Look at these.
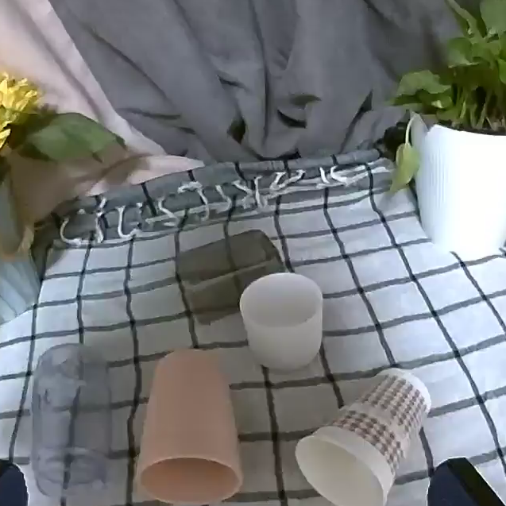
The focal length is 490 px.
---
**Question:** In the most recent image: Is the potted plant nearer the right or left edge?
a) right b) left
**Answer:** a

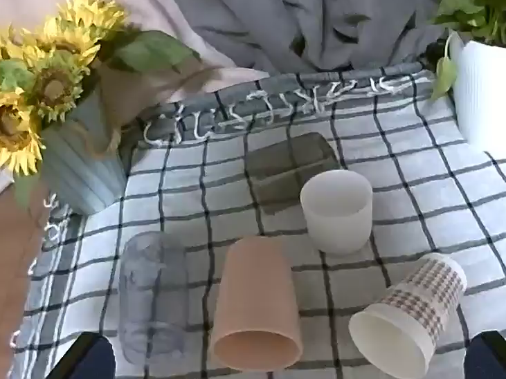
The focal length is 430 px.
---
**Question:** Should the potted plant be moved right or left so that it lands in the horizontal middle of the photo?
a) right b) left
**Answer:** b

